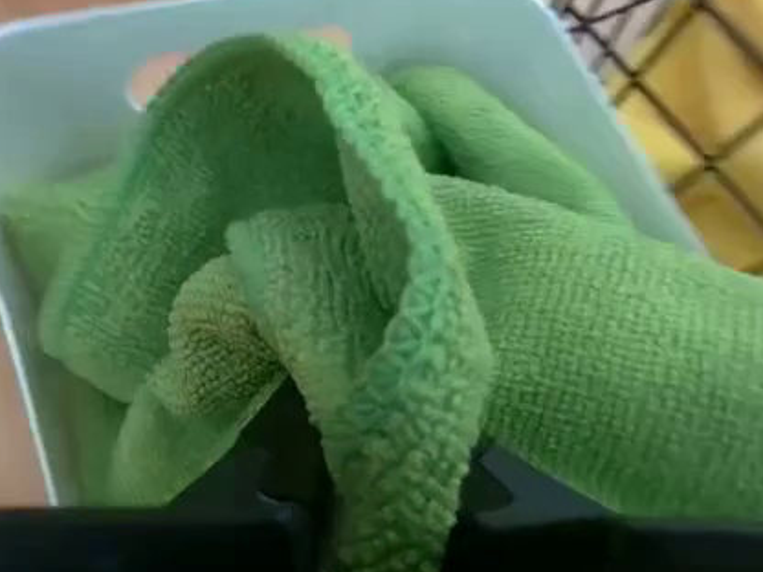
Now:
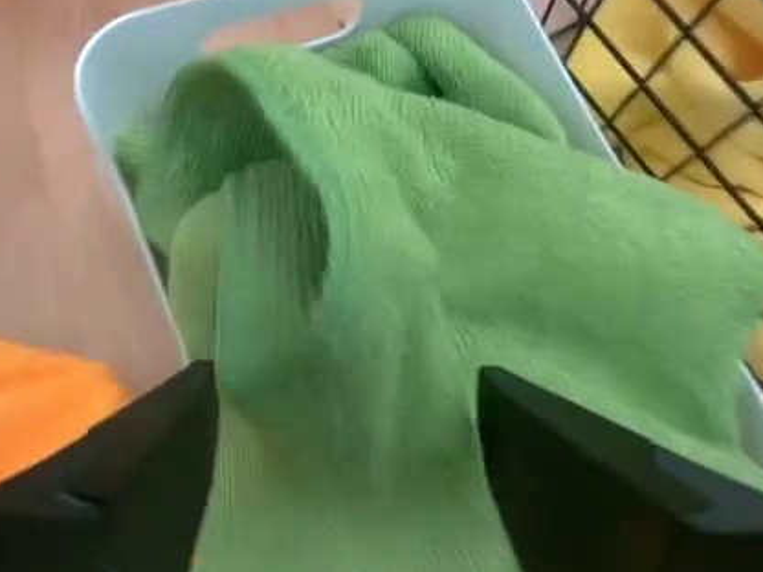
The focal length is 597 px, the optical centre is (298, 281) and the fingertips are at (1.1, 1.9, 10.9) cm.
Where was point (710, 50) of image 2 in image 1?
out of view
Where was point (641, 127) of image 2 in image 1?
[705, 215]
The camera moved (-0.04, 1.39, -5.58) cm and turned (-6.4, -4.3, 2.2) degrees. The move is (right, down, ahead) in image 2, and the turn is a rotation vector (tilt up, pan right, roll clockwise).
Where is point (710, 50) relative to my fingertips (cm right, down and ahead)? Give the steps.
In image 1: out of view, so can't triangulate
Depth by eye ≈ 18.3 cm
Right of the camera ≈ 12.8 cm
Down from the camera ≈ -7.2 cm
Offset = (right, down, depth) - fingertips = (12.8, -7.2, 18.3) - (1.1, 1.9, 10.9) = (11.7, -9.1, 7.4) cm
Would the fingertips close on that exact spot? no
